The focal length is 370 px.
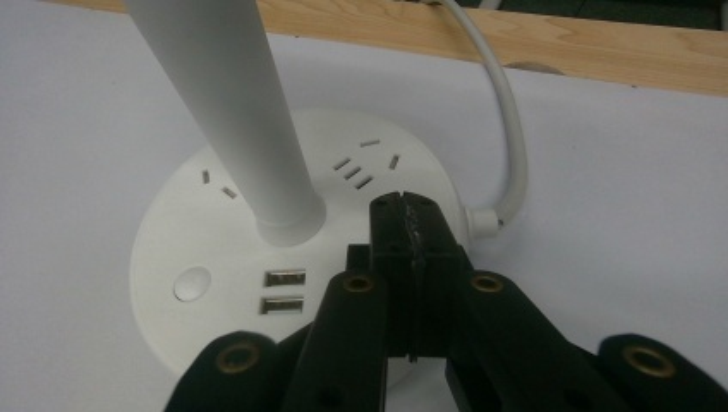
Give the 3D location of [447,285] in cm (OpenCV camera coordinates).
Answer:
(1.7, 1.7, 7.7)

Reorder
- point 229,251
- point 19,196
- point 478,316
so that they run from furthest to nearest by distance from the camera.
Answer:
point 19,196, point 229,251, point 478,316

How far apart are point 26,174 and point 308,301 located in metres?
0.194

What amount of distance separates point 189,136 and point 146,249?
96mm

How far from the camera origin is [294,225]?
0.389 ft

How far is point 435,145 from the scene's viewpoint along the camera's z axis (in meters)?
0.183

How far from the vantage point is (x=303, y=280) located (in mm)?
115

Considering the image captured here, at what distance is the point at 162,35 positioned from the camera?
0.222ft

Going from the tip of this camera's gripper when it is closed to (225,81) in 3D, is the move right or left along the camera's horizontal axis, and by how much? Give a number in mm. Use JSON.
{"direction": "left", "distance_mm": 37}

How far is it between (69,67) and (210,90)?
263 mm

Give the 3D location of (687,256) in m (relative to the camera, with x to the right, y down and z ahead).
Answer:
(0.121, 0.019, 0.138)

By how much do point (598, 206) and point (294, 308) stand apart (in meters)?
0.129

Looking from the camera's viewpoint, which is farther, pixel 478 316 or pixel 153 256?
pixel 153 256

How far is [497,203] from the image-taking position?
6.29 inches

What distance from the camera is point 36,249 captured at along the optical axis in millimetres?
170

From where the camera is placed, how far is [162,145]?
0.666ft

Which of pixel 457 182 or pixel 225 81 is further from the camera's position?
pixel 457 182

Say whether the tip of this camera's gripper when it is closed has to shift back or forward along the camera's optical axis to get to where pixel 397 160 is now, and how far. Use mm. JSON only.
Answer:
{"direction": "forward", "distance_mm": 28}

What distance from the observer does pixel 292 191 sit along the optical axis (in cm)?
10.9

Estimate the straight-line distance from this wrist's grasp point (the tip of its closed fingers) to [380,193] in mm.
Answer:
22

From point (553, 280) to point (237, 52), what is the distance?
0.129 meters

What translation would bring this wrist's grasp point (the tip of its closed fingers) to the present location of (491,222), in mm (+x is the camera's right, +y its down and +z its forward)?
(36, -1, 19)

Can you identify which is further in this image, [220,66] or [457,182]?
[457,182]

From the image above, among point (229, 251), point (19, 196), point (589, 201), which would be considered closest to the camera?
point (229, 251)

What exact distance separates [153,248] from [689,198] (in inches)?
8.21

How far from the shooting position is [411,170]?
0.137 m

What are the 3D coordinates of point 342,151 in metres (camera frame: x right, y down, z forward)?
(-0.008, -0.021, 0.144)
